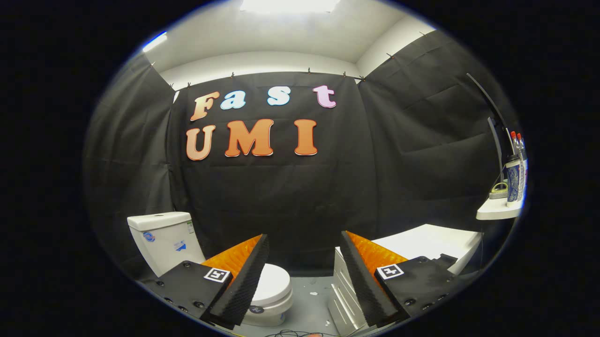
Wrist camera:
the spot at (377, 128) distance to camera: 1.205 m
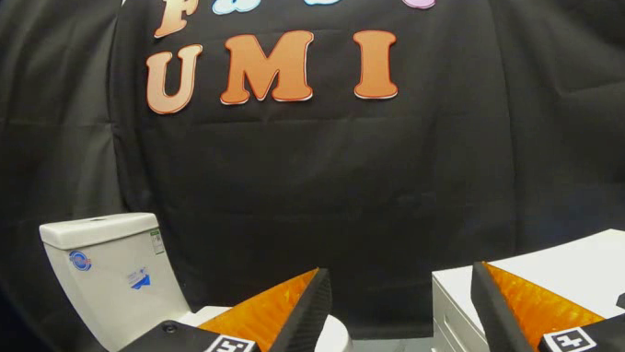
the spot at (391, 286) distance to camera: 1.185 m
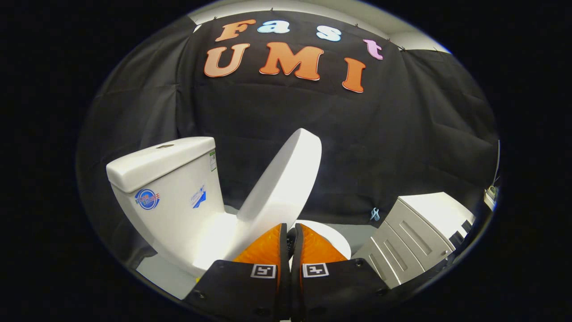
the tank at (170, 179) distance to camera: 0.227 m
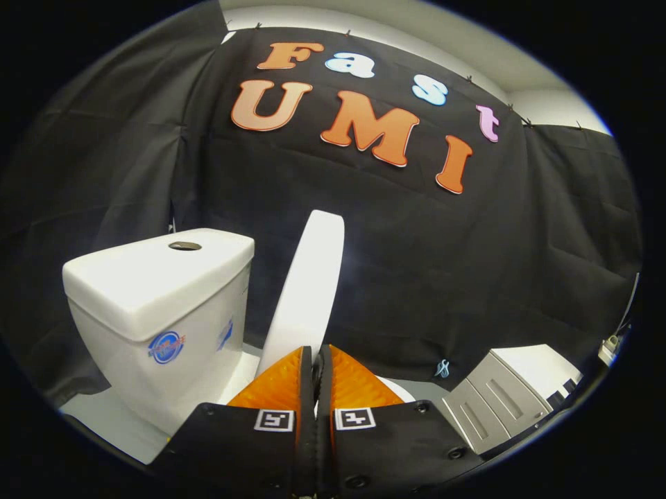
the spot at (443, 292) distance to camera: 1.088 m
